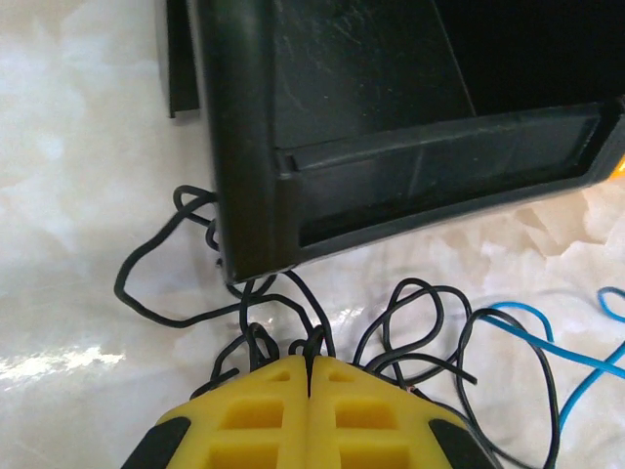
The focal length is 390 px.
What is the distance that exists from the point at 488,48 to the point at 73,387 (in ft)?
0.534

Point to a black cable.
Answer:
(420, 303)

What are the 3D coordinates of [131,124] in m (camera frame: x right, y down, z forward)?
(-0.049, -0.032, 0.107)

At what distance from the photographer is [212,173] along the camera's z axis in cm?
6.3

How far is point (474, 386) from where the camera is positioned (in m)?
0.124

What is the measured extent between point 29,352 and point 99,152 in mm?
52

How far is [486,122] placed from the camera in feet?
0.294

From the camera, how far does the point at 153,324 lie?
9.8 cm

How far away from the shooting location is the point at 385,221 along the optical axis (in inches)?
3.43

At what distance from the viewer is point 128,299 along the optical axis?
0.098 metres

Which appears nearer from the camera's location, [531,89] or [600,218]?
[531,89]

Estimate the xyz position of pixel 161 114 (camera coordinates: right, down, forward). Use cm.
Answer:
(-4.2, -3.5, 11.0)

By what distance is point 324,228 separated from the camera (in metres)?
0.082

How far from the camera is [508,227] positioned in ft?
0.466

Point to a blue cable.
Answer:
(547, 346)

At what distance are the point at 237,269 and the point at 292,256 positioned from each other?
0.038 ft

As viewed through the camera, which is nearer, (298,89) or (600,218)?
(298,89)

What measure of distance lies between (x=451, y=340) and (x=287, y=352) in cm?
5.5

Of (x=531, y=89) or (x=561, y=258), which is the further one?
(x=561, y=258)
